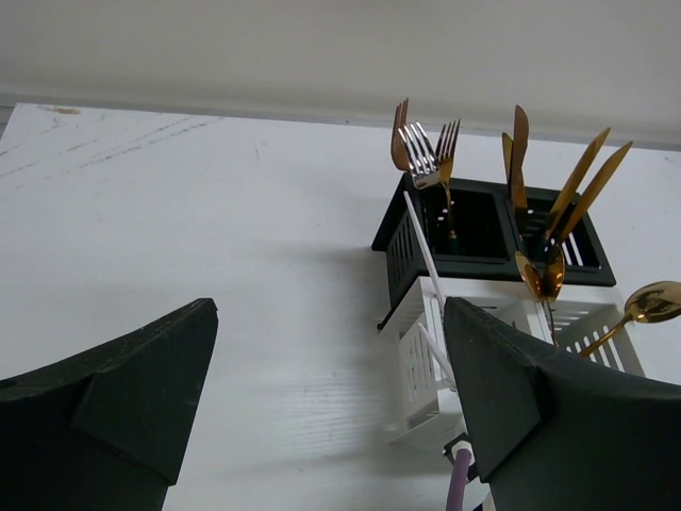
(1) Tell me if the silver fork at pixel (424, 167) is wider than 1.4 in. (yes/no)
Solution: no
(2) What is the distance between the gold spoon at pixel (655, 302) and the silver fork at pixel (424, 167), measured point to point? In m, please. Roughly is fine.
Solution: roughly 0.21 m
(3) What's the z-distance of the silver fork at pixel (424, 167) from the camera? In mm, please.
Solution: 361 mm, roughly.
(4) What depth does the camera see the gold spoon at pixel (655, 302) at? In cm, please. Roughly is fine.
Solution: Its depth is about 32 cm.
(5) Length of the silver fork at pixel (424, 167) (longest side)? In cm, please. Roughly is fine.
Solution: close to 5 cm
